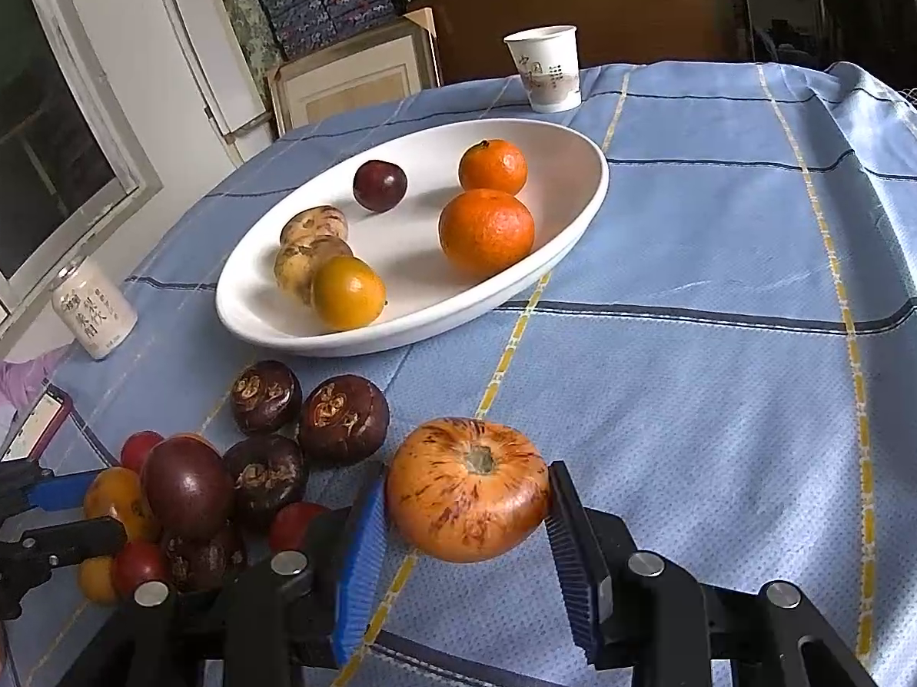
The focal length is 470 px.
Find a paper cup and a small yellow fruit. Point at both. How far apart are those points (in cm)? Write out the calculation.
Paper cup: at (545, 54), depth ≈ 38.1 cm
Small yellow fruit: at (349, 293), depth ≈ 22.0 cm
Gap across the image ≈ 28.7 cm
Depth gap = 38.1 − 22.0 = 16.1 cm
Straight-line distance = √(gap across the image² + depth gap²) = √(28.7² + 16.1²) = 32.9 cm
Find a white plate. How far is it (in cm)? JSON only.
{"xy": [374, 238], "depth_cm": 31.7}
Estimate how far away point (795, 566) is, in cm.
11.3
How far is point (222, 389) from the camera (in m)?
0.260
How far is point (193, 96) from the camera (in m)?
1.186
